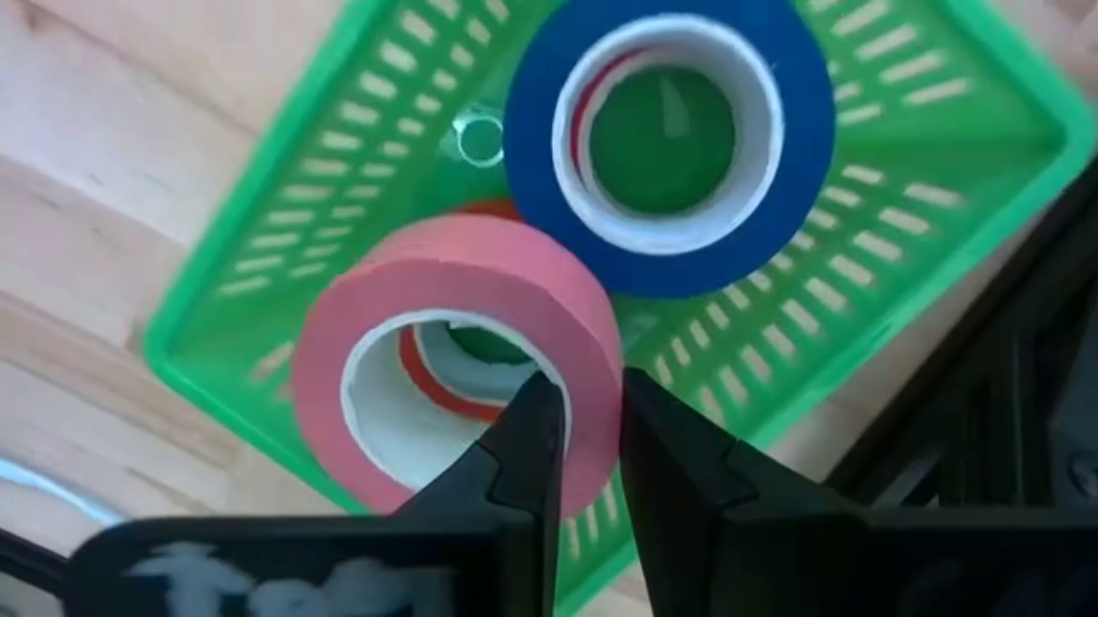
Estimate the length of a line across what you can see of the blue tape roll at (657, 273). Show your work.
True size ≈ 6.0 cm
Opposite edges: (505, 149), (832, 149)
Apparent size = 832 - 505 = 327 px
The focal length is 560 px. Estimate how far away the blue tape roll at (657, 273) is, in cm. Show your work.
Distance = focal length × true size / apparent size = 560 × 6.0 / 327 = 10.3 cm
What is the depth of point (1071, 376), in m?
0.123
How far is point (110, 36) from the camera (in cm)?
15.4
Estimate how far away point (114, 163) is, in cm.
16.5
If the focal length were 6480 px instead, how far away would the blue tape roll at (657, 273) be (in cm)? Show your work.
Distance = focal length × true size / apparent size = 6480 × 6.0 / 327 = 118.9 cm
